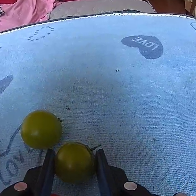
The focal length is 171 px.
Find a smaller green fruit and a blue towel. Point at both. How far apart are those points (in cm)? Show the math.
Smaller green fruit: pixel (75, 162), depth: about 10.7 cm
Blue towel: pixel (131, 97), depth: about 16.8 cm
Offset across the image: about 7.6 cm
Depth offset = 16.8 - 10.7 = 6.1 cm
Distance = sqrt(offset across the image^2 + depth offset^2) = sqrt(7.6^2 + 6.1^2) = 9.7 cm
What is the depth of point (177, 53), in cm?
19.9
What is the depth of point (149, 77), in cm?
18.1
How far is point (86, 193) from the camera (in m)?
0.118
